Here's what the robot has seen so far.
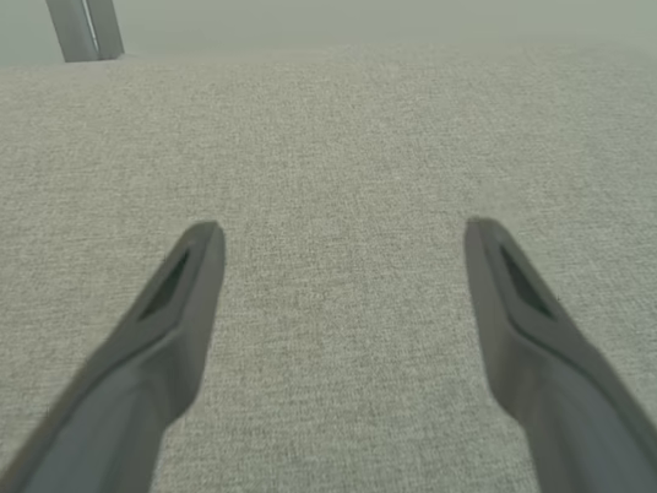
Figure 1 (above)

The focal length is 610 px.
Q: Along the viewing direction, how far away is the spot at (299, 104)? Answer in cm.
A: 34.9 cm.
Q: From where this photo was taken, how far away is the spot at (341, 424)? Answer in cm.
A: 19.6 cm.
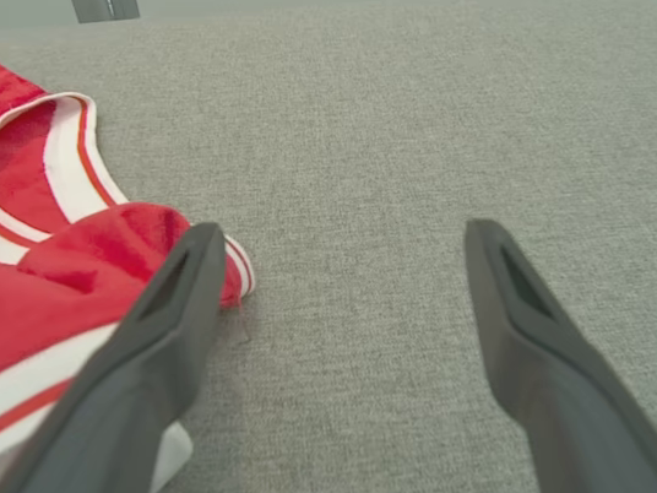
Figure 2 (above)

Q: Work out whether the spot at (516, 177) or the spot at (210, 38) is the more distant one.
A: The spot at (210, 38).
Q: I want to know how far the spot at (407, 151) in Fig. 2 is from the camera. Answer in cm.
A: 26.5 cm.
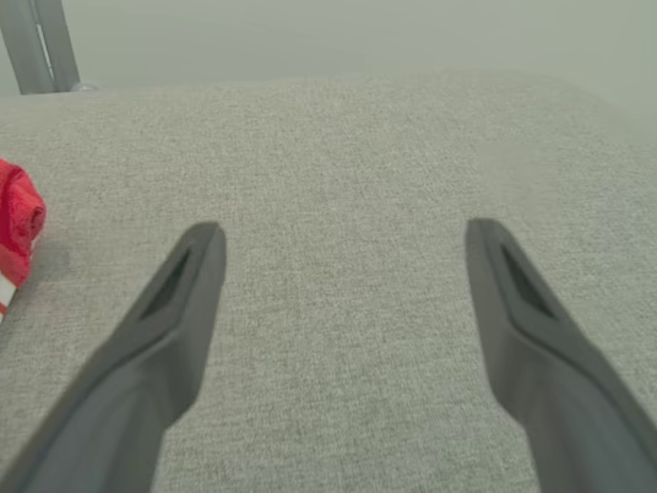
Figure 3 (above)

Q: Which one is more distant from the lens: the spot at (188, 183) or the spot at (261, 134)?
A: The spot at (261, 134).
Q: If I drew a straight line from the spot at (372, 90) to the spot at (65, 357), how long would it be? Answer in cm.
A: 29.8 cm.
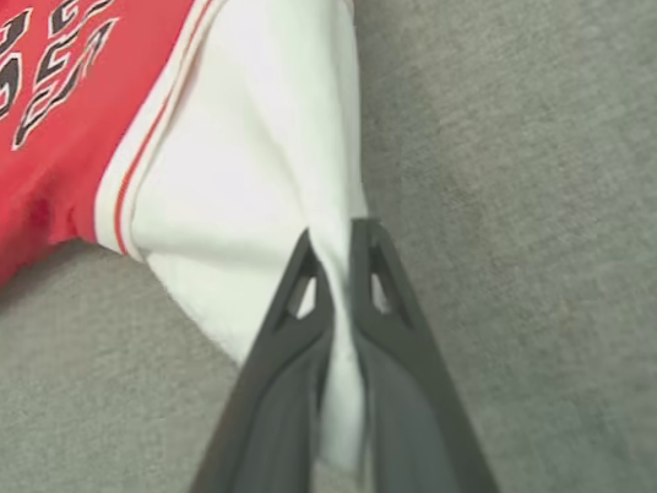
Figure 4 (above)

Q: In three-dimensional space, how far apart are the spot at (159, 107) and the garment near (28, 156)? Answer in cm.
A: 7.3 cm.
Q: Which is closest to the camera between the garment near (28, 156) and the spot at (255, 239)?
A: The spot at (255, 239).
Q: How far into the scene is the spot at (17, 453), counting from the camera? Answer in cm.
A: 20.3 cm.
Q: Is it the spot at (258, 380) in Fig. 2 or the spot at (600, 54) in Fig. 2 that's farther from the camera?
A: The spot at (600, 54) in Fig. 2.
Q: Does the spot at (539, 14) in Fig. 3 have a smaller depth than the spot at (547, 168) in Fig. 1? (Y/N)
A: N.
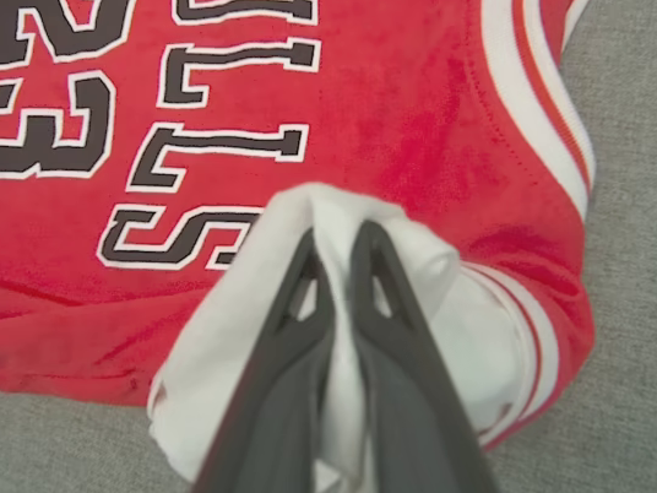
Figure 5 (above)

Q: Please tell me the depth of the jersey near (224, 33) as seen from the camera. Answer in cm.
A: 21.6 cm.
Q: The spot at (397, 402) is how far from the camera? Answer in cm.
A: 7.2 cm.
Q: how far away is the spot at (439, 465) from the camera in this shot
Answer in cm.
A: 6.5 cm.
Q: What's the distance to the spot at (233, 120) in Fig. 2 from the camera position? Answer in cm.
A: 28.4 cm.
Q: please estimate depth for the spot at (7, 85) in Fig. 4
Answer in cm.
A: 24.8 cm.
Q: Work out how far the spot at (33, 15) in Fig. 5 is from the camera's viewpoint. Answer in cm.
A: 24.8 cm.
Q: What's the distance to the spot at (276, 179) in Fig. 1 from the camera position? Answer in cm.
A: 28.9 cm.
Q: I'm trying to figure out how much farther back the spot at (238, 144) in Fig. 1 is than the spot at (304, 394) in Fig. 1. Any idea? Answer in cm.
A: 11.0 cm.
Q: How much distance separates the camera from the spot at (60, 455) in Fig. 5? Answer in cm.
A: 21.9 cm.
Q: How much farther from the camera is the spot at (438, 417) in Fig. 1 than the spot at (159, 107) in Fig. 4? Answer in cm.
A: 3.9 cm.
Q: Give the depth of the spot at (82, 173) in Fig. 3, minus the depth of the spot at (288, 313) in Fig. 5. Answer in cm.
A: 24.2 cm.
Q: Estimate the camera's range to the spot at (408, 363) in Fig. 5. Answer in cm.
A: 7.6 cm.
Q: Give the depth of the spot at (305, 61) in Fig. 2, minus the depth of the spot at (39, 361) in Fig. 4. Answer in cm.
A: 12.2 cm.
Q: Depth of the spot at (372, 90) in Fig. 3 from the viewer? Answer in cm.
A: 44.6 cm.
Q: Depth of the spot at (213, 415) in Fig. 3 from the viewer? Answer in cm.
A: 21.7 cm.
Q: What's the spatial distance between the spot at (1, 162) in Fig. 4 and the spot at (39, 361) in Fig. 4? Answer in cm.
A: 7.4 cm.
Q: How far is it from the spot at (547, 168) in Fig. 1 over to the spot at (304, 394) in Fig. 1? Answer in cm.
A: 17.3 cm.
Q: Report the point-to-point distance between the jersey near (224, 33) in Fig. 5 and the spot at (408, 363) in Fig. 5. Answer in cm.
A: 17.4 cm.
